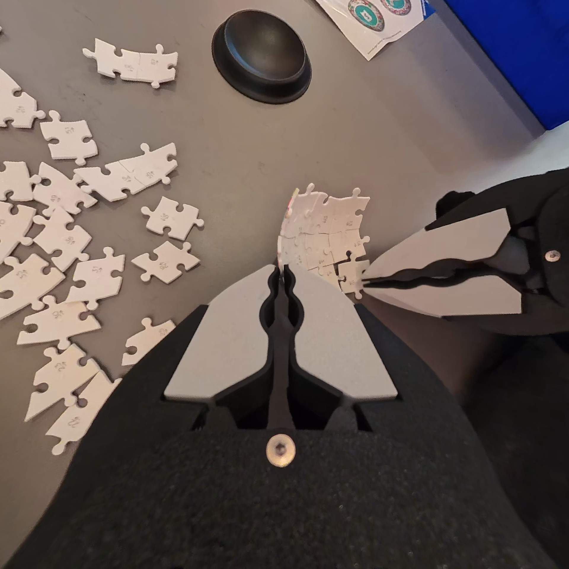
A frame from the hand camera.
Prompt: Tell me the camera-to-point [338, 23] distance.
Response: 24.9 centimeters

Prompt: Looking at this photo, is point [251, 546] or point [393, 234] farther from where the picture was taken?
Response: point [393, 234]

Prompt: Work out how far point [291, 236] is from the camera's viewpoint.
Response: 16.2 centimeters

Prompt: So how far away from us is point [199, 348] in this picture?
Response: 7.6 centimeters

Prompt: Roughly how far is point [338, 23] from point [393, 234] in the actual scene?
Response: 23.2 centimeters

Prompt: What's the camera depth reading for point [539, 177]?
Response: 12.8 centimeters

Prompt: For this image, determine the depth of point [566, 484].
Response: 13.4 centimeters

